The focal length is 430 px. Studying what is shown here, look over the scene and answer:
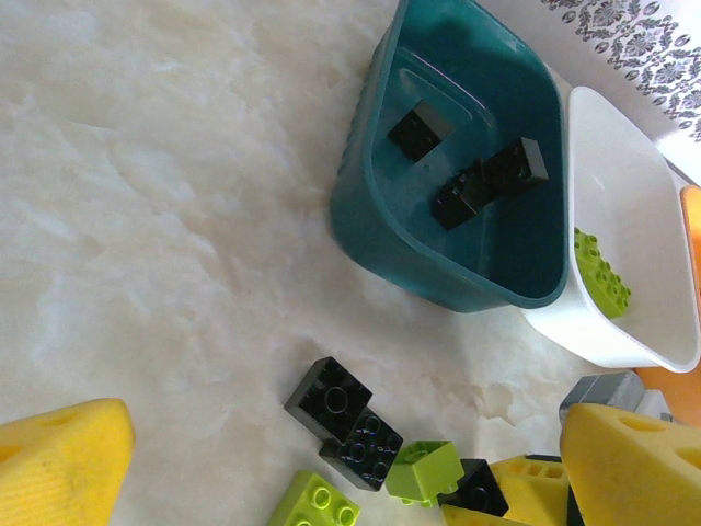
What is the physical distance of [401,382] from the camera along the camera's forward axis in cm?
27.0

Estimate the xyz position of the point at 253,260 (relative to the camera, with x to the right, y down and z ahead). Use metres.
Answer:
(-0.051, -0.004, 0.247)

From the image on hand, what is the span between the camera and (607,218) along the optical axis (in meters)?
0.456

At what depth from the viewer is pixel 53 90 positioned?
0.222 metres

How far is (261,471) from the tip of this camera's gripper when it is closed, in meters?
0.143

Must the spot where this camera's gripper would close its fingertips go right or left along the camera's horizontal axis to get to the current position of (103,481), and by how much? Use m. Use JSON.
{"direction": "left", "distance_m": 0.048}

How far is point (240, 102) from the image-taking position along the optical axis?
27.9 cm

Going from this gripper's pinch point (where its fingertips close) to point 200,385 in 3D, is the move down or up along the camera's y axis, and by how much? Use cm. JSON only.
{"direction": "down", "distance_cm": 2.4}

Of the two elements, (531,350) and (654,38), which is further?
(654,38)

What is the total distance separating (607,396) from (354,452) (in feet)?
0.387

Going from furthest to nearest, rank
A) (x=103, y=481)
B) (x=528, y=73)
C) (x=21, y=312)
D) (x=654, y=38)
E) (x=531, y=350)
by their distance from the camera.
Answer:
(x=654, y=38) → (x=528, y=73) → (x=531, y=350) → (x=21, y=312) → (x=103, y=481)

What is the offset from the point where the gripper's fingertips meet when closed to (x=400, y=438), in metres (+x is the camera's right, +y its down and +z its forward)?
(0.030, 0.060, 0.141)

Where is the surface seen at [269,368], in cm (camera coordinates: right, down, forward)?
(-3.9, 5.5, 23.1)

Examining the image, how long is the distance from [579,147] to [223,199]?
377mm

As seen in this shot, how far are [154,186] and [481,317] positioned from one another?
23.9 centimetres

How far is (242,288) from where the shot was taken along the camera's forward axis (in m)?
0.239

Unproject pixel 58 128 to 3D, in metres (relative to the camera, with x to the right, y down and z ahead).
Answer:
(-0.145, -0.070, 0.217)

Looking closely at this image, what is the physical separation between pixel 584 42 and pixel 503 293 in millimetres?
442

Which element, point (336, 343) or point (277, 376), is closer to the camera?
point (277, 376)

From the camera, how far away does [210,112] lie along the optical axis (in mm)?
265

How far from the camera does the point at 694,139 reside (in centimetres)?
59.1

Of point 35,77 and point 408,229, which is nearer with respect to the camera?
point 35,77

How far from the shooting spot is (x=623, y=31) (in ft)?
1.622

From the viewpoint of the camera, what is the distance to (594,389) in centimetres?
18.7

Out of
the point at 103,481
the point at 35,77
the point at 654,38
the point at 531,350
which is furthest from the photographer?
the point at 654,38

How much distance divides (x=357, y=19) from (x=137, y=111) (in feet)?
0.717

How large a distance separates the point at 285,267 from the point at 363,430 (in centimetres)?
10.0
